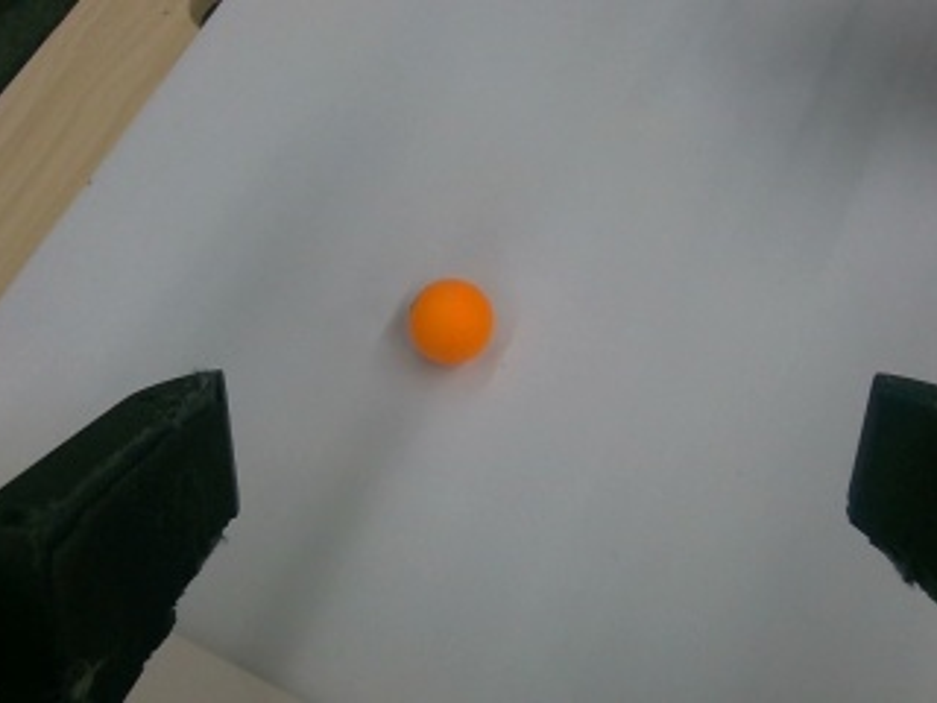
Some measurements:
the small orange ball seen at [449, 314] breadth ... 3.6 centimeters
